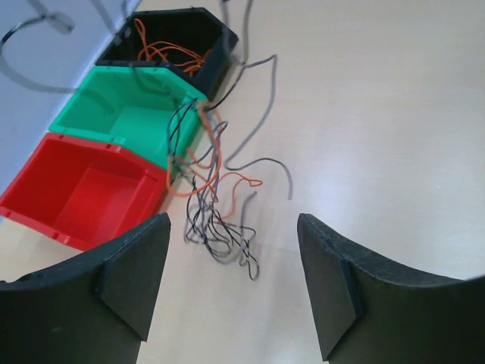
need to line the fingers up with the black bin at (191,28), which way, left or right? Left.
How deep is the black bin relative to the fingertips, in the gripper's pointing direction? 0.391 m.
